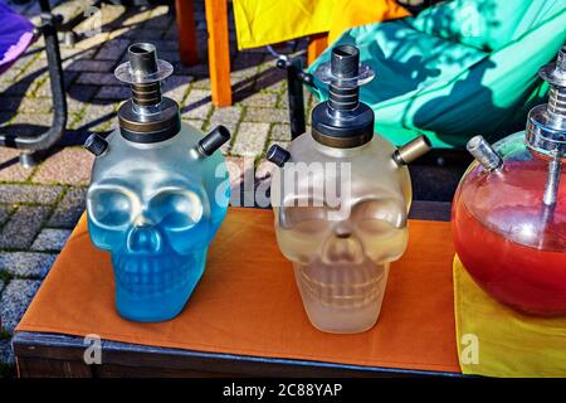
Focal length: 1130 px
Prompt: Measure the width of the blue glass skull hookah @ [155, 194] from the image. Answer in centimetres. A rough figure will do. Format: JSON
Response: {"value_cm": 15}

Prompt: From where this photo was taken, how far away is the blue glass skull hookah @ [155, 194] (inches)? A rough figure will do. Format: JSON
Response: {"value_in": 48}

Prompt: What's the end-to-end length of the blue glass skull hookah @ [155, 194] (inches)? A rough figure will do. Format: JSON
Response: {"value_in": 12}

